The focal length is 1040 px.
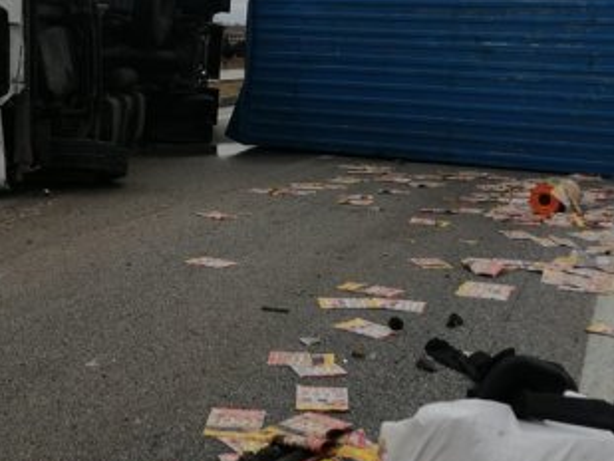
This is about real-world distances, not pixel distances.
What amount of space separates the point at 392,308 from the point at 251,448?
73.3 inches

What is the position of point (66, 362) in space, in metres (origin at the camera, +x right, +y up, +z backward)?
(-0.93, -0.51, -4.03)

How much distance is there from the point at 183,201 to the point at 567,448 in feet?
19.6

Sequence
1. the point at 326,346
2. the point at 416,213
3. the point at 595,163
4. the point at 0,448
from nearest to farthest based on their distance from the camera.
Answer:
the point at 0,448 < the point at 326,346 < the point at 416,213 < the point at 595,163

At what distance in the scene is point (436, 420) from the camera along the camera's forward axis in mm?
2564

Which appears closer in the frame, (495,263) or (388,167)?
(495,263)

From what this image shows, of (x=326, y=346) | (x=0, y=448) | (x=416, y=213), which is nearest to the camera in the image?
(x=0, y=448)

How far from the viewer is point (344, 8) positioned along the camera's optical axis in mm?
11832

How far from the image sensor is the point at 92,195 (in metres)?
8.40

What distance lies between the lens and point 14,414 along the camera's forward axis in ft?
11.5

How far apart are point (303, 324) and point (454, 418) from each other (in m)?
2.17

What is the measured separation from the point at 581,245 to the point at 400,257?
4.52 ft

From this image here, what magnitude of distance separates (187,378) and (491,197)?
18.2ft

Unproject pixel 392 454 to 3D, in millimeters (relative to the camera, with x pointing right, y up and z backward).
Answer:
(210, -553, -2685)

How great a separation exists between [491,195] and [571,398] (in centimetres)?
666

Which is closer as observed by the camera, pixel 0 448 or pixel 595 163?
pixel 0 448

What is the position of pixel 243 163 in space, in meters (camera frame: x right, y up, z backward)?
(-0.68, 0.71, -11.01)

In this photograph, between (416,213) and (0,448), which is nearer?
(0,448)

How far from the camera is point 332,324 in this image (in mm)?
4701

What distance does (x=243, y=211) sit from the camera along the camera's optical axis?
25.4 feet

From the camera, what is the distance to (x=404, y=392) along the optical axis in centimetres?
386

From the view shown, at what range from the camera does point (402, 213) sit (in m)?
7.93

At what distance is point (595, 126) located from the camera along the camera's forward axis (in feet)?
35.5
